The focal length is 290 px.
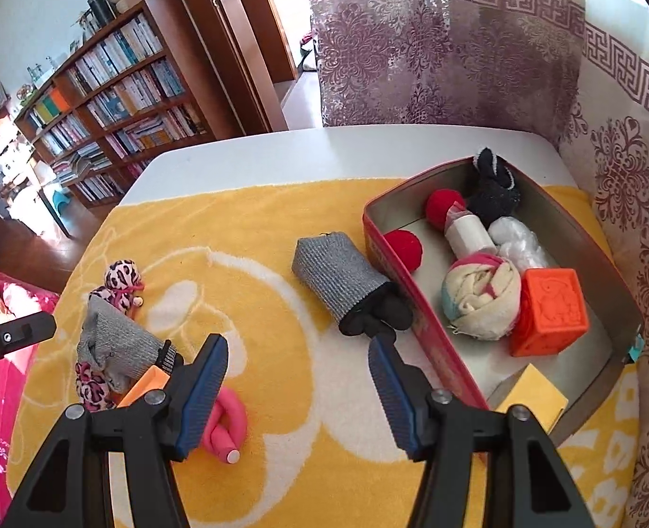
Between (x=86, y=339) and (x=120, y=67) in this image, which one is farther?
(x=120, y=67)

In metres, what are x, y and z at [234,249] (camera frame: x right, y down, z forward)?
(-0.102, -0.017, 0.320)

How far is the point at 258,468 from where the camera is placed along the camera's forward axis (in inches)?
7.26

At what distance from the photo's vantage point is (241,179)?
40.4 cm

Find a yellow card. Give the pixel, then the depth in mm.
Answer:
(531, 396), 134 mm

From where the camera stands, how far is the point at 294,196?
353 millimetres

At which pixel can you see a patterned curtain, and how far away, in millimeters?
(445, 45), 347 millimeters

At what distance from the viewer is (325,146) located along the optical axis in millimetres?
417

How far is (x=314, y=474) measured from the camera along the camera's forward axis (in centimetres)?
17.7

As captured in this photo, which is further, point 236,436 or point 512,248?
point 512,248

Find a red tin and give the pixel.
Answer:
(585, 244)

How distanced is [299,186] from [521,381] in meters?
0.320

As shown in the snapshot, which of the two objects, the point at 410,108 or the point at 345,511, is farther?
the point at 410,108

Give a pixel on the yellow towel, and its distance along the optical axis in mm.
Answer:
(227, 244), 327 mm

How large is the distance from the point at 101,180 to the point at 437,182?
218.1 centimetres

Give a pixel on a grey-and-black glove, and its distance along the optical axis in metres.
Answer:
(341, 280), 0.221 metres

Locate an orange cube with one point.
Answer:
(551, 313)

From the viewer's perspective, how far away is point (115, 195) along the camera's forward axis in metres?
1.689

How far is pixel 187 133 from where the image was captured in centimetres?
126.1

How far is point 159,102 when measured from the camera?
1.086 metres

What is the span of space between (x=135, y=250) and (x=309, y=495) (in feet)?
1.242

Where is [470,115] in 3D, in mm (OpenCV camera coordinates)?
(268, -261, 426)
